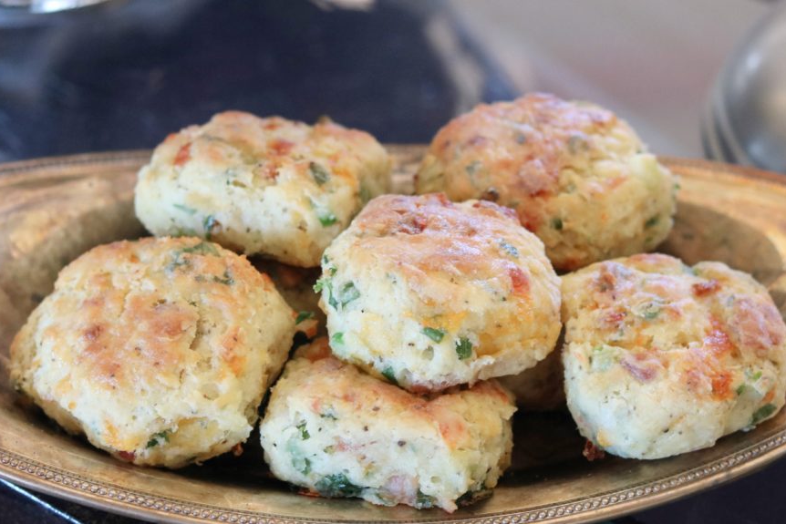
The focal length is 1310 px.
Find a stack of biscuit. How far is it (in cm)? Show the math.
Location: (403, 307)
Edge pixels: (23, 329), (768, 295)
Apparent size = √((768 - 23)² + (329 - 295)²) = 746 px
Actual size ≈ 17.9 cm
Depth = focal length × actual size / apparent size = 1310 × 17.9 / 746 = 31.4 cm
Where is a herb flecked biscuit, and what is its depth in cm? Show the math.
Location: (154, 350)
Edge pixels: (11, 366), (292, 333)
Apparent size = √((292 - 11)² + (366 - 333)²) = 283 px
Actual size ≈ 6.7 cm
Depth = focal length × actual size / apparent size = 1310 × 6.7 / 283 = 31.0 cm
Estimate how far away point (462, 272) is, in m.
0.303
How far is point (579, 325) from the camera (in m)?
0.318
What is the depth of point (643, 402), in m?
0.299
